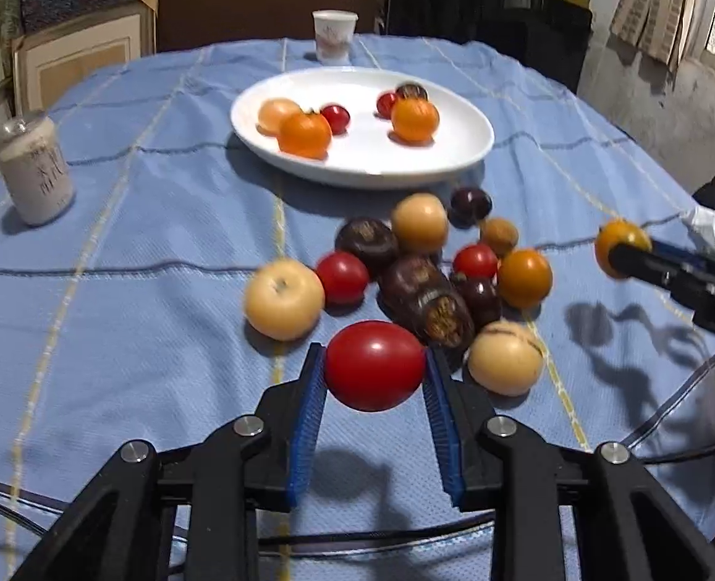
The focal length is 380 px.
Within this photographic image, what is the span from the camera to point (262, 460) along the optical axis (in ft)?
0.25

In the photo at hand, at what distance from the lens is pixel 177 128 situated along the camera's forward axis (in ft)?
1.19

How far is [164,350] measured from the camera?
19.5 cm

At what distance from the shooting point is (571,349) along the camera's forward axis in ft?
0.70

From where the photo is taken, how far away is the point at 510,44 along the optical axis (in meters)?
1.25

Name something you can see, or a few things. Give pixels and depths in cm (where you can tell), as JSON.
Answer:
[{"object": "white plate", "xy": [460, 164], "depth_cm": 27.6}, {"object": "paper cup", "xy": [334, 35], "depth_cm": 50.4}, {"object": "can", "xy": [36, 173]}]

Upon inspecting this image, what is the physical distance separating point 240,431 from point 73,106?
593mm

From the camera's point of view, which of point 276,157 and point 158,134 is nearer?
point 276,157

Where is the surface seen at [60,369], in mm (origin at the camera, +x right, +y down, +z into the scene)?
(-179, 52, 174)

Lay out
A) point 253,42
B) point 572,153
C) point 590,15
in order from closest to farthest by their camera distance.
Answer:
1. point 572,153
2. point 253,42
3. point 590,15

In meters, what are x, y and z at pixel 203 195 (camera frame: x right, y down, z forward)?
(-0.127, -0.075, 0.285)

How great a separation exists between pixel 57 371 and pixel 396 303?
0.696 feet

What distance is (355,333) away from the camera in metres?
0.12

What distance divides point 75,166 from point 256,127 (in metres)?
0.21

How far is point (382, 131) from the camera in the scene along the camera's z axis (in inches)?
14.37

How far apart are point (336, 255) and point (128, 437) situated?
0.15 metres

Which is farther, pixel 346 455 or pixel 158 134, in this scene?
pixel 158 134

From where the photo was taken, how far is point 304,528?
0.14 m
